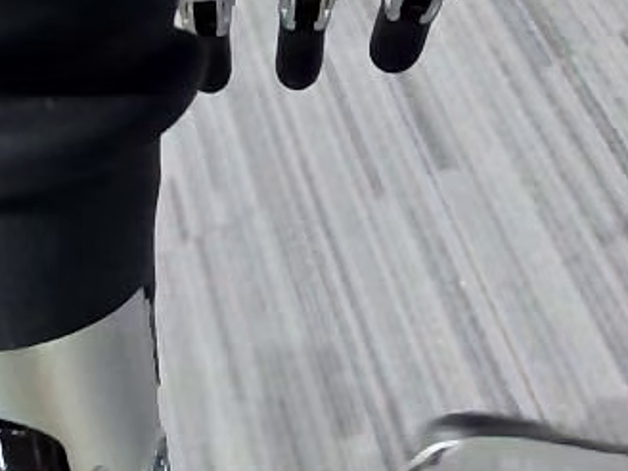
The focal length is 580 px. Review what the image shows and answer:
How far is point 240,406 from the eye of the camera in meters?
0.663

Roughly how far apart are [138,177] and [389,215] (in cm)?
60.4

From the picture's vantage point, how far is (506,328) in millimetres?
590

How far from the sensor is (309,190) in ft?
2.294

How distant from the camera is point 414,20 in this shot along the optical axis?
16.5 centimetres

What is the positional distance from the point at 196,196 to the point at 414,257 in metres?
0.296

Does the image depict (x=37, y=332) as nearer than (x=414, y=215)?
Yes

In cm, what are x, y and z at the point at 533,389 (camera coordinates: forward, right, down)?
(57.1, 19.3, 13.8)

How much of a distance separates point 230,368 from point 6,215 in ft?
2.141

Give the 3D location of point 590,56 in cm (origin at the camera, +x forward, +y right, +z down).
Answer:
(63.0, 27.2, -18.1)

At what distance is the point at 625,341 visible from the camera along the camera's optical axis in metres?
0.561

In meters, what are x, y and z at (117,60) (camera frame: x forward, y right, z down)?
(0.047, -0.017, -0.015)

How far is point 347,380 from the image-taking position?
2.057 ft

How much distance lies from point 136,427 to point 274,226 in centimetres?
63.6

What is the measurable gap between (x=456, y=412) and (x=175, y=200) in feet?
1.400

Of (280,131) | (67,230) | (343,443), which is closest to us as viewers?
(67,230)

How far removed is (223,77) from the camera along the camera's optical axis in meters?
0.174

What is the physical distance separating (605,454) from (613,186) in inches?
9.39

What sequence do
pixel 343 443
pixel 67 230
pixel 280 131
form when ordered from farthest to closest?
pixel 280 131
pixel 343 443
pixel 67 230

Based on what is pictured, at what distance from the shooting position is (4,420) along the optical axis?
0.062m

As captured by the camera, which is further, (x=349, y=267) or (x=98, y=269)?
(x=349, y=267)

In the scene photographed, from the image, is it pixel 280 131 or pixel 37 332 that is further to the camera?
pixel 280 131

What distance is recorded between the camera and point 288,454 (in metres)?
0.630
